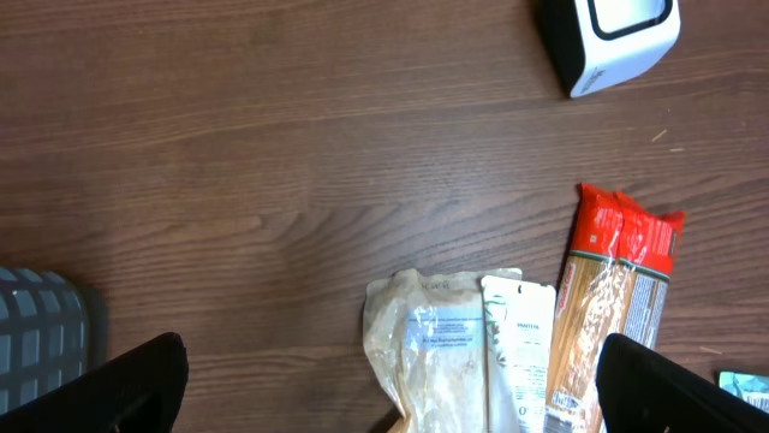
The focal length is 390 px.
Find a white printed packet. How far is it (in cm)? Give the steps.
Pixel: (519, 301)
Opposite edges: (488, 354), (548, 354)
Apparent size = 548 − 488 = 60 px
Real size ≈ 5.1 cm
Distance from the camera = focal length × real size ÷ apparent size = 390 × 5.1 ÷ 60 = 33.1 cm
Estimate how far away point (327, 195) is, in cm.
37.2
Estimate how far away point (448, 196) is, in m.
0.372
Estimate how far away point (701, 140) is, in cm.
38.1
